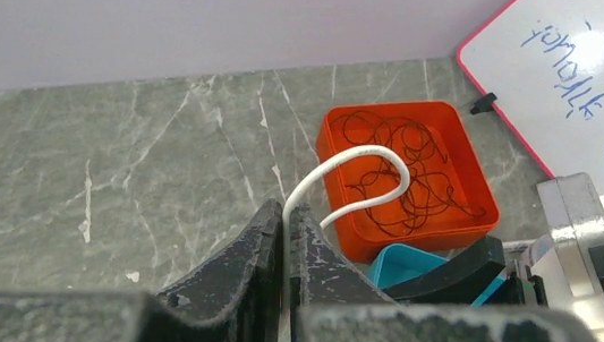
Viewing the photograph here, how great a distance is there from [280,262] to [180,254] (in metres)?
0.45

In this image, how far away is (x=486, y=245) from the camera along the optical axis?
25.9cm

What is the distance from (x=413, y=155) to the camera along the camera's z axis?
0.66 meters

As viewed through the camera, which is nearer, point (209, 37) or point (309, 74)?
point (209, 37)

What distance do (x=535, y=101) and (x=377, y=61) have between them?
0.23 m

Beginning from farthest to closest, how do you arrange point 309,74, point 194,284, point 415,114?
point 309,74 → point 415,114 → point 194,284

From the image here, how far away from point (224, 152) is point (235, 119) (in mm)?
53

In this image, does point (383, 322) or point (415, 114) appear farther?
point (415, 114)

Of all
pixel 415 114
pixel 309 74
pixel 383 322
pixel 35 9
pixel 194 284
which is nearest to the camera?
pixel 383 322

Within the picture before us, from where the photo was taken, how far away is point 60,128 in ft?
1.97

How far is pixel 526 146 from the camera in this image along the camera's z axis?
668mm

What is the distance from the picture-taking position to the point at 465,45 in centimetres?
72.4

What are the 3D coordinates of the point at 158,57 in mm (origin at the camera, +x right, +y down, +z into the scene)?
(-187, -149, 633)

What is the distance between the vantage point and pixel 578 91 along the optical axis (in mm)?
630

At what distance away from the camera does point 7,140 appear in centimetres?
58.0

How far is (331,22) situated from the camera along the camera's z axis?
654mm

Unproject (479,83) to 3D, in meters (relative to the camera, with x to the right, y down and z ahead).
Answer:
(0.261, -0.129, 0.708)

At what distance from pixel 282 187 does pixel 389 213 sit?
136mm

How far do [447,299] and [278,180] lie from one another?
369 millimetres

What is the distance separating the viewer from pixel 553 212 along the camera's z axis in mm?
210

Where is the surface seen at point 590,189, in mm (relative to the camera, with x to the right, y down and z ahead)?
(125, 8, 209)

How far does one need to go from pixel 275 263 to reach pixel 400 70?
67.5cm
